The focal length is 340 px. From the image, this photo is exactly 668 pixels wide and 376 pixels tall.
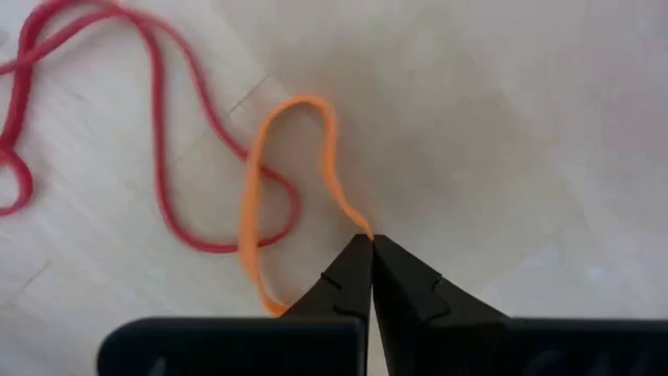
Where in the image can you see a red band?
(157, 125)

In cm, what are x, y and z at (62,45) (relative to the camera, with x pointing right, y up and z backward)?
(-7.8, 4.1, -9.5)

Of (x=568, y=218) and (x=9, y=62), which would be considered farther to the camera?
(x=568, y=218)

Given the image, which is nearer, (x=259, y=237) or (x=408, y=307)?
(x=408, y=307)

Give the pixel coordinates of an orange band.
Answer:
(295,170)

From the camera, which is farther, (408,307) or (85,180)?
(85,180)

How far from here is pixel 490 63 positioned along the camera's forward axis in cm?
10.1

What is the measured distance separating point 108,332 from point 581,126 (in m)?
0.177

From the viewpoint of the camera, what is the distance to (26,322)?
0.385 ft

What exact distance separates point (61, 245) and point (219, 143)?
64mm

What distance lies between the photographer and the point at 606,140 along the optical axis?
0.109 m

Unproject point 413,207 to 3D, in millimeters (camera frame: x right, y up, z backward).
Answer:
(26, -6, -112)

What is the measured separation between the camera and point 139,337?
3.4 cm

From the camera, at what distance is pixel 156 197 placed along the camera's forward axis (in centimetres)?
10.8

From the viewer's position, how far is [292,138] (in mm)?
105

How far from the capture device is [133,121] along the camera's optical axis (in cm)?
10.1

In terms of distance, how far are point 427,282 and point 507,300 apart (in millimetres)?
72

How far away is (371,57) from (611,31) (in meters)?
0.073

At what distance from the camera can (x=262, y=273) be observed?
116 mm
